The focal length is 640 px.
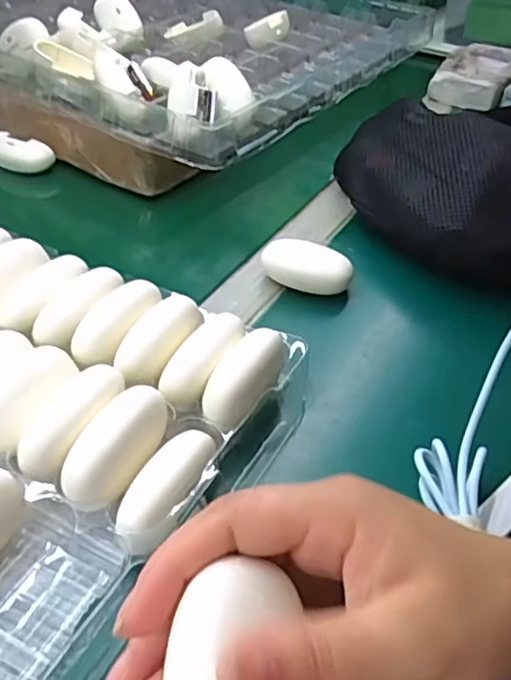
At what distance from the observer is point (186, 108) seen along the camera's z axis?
52.3cm

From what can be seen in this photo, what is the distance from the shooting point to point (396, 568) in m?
0.19

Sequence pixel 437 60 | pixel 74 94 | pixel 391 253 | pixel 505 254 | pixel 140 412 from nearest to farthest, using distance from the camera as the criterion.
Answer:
pixel 140 412, pixel 505 254, pixel 391 253, pixel 74 94, pixel 437 60

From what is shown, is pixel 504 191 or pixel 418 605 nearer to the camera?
pixel 418 605

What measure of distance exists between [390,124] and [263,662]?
0.48 m

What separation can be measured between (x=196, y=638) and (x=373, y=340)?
0.940ft

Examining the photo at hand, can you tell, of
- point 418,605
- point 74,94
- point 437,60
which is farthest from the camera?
point 437,60

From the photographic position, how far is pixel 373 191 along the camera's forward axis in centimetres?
50.7

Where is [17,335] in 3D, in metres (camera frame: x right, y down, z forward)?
(-0.139, -0.003, 0.389)

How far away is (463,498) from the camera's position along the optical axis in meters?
0.32

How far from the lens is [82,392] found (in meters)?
0.35

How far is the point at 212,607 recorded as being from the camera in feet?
0.61

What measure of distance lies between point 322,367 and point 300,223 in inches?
7.12

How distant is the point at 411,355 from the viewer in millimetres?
427

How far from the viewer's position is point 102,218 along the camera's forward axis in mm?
625

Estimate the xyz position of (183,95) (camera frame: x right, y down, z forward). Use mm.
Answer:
(-59, -201, 523)

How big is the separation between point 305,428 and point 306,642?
0.21 meters

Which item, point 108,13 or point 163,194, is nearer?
point 163,194

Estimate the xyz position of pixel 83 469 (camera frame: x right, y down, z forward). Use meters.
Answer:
(-0.081, 0.061, 0.314)

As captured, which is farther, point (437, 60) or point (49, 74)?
point (437, 60)

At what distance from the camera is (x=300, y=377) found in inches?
16.04

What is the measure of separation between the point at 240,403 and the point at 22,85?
422mm

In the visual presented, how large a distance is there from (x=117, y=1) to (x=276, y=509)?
25.56 inches
